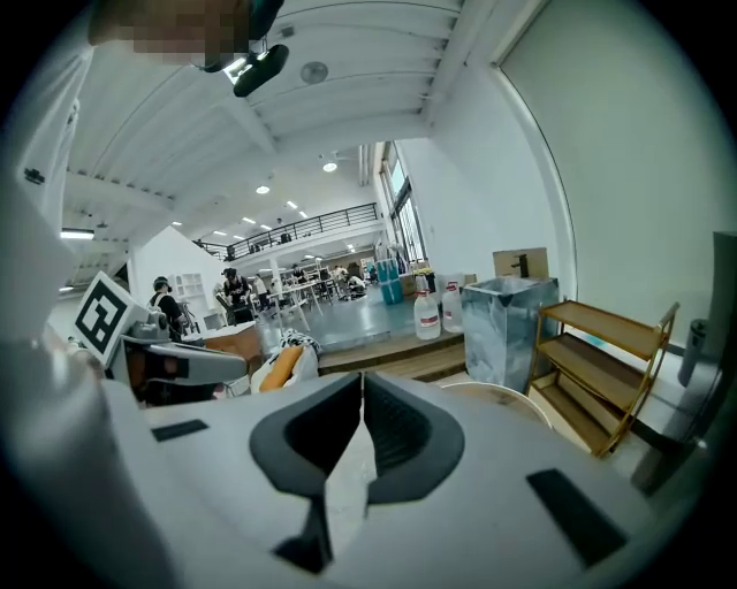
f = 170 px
[request] Is the spot at pixel (381, 369) or is the spot at pixel (447, 205) the farther one from the camera?
[reply] spot at pixel (447, 205)
[request] I want to know how far the spot at pixel (266, 148) is from the camera. In m, please. Number only.
[reply] 1.44
[request] For this image, is the spot at pixel (437, 276) less than 5 m away from the camera?
[reply] Yes.
[request] Any idea how far the spot at pixel (341, 320) is from the spot at pixel (381, 369) in m? Number only.
[reply] 1.56
[request] Compute the norm of the vector from the spot at pixel (447, 205) to the spot at pixel (435, 258). In m, please. Number only.
[reply] 0.97
[request] whether the spot at pixel (435, 258) is farther from the viewer than the spot at pixel (426, 143)
[reply] Yes.
[request] what depth is the spot at pixel (341, 320) at
In m, please. Number only.
[reply] 3.03
[request] how far the spot at pixel (437, 276) from the spot at pixel (266, 148)
In m, please. Number only.
[reply] 2.57
